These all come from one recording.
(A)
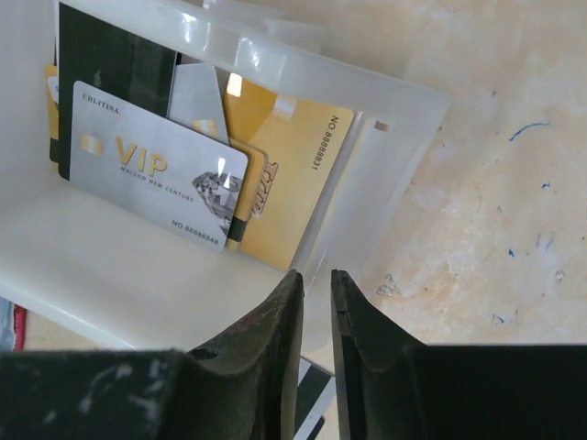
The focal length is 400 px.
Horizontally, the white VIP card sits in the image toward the left.
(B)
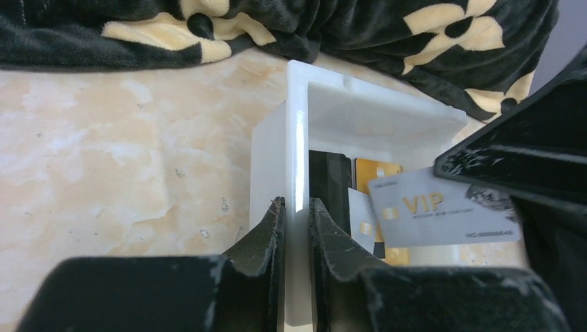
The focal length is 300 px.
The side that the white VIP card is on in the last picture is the right.
